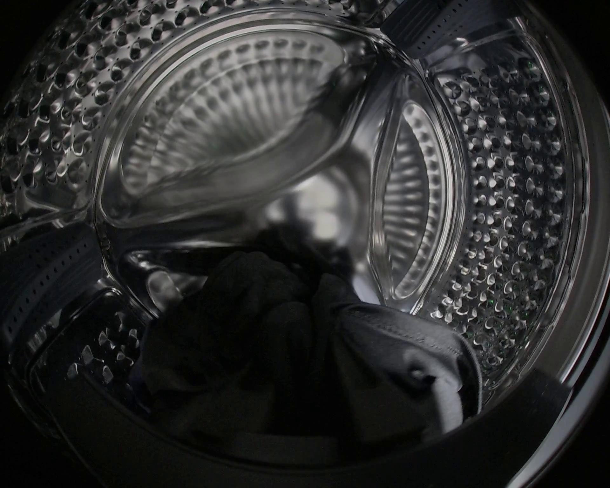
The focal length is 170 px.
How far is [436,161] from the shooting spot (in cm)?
20.1

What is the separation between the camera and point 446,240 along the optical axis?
22.0cm

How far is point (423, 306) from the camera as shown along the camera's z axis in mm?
237

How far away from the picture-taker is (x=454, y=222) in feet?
0.686

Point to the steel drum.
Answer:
[508, 191]

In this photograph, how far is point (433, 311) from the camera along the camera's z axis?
0.727 feet

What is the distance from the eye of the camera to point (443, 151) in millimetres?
185

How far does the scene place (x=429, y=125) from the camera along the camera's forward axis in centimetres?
17.1
